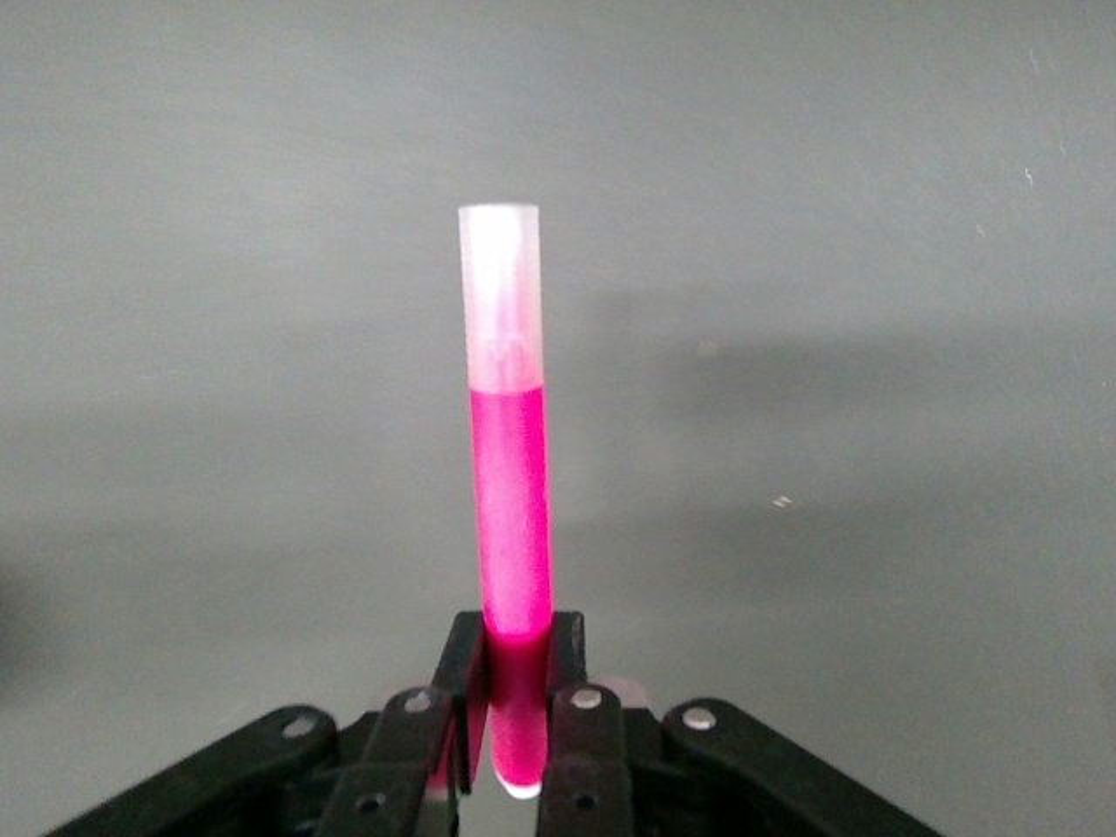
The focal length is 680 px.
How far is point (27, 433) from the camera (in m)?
0.28
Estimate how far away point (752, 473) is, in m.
0.28
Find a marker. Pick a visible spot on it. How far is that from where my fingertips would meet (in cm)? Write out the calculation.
Where the fingertips would meet: at (521, 681), depth ≈ 16.4 cm
Marker: at (504, 523), depth ≈ 13.8 cm
Forward = object depth − fingertip depth = 13.8 − 16.4 = -2.6 cm
Right of the fingertips ≈ -0.2 cm
Down from the fingertips ≈ -4.2 cm
Total distance = √(forward² + right² + down²) = √((-2.6)² + (-0.2)² + (-4.2)²) = 4.9 cm
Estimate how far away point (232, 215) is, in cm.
26.3
